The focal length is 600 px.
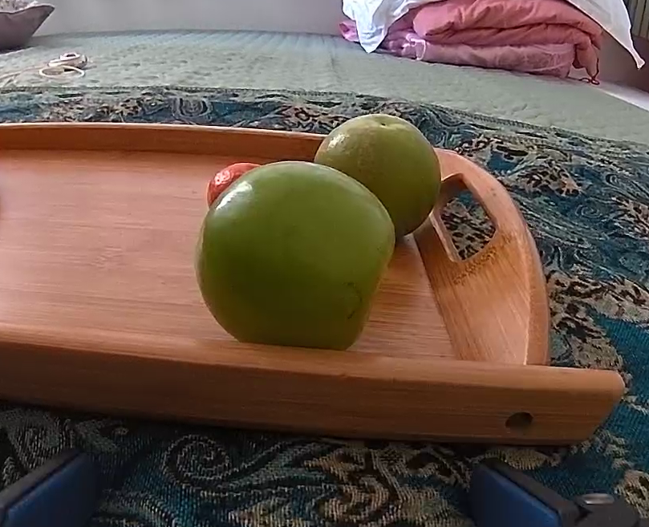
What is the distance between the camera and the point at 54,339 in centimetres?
14.7

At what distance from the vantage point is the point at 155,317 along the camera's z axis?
19.7 centimetres

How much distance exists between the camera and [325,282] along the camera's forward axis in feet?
0.506

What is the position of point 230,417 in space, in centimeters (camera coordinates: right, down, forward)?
(-2.5, 4.1, 15.6)

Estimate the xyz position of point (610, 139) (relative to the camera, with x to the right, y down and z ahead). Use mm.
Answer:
(364, -164, 690)

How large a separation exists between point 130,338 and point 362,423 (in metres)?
0.066

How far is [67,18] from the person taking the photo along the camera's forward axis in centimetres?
155.4

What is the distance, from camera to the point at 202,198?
30.0 centimetres

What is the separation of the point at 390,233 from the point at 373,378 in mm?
40

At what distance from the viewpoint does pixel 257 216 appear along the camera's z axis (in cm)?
15.8

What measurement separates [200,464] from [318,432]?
0.109ft

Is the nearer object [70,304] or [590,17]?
[70,304]

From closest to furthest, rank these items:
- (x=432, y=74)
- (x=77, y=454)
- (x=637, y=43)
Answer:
(x=77, y=454) → (x=432, y=74) → (x=637, y=43)

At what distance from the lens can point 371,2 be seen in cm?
129.0

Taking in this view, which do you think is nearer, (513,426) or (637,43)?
(513,426)

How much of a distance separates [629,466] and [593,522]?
0.092 m

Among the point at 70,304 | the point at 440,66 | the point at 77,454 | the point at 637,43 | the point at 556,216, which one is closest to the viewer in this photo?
the point at 77,454

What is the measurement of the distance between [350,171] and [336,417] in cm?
12.5

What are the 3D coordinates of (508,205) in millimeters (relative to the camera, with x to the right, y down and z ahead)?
(76, -25, 239)

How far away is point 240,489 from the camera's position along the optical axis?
140 mm

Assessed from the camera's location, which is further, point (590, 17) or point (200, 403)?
point (590, 17)

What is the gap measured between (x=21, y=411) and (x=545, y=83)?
1243 mm

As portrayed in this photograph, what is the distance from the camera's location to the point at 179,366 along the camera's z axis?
0.487ft
